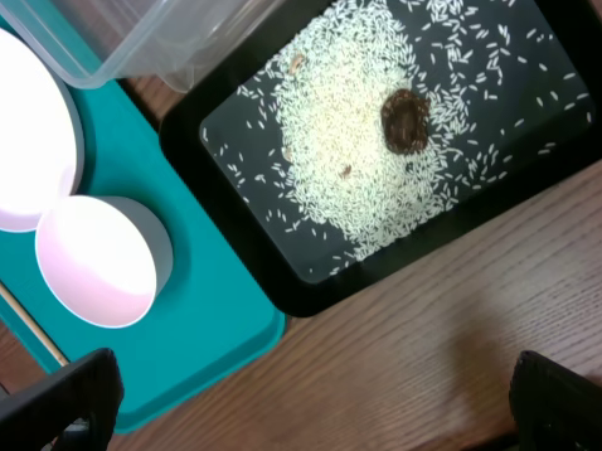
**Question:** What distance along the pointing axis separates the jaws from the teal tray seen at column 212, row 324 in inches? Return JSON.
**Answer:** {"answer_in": 9.6}

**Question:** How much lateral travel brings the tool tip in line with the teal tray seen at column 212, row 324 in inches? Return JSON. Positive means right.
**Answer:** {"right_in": -3.9}

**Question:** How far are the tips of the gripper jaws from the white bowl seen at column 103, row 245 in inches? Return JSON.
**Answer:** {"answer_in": 13.8}

